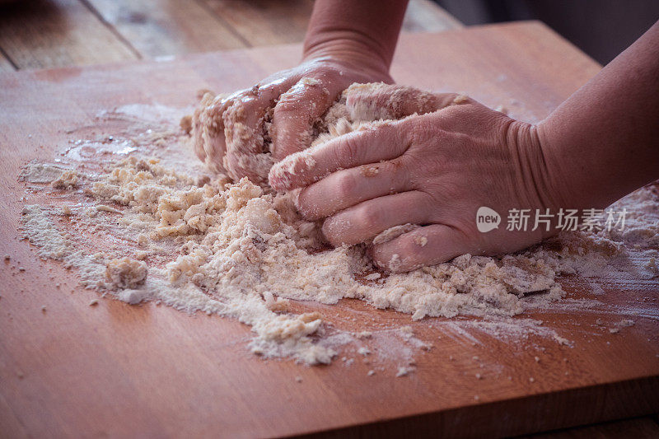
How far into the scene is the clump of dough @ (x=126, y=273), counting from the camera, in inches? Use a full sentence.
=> The clump of dough @ (x=126, y=273) is at a depth of 21 in.
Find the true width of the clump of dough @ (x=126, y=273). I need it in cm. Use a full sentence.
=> The true width of the clump of dough @ (x=126, y=273) is 2 cm.
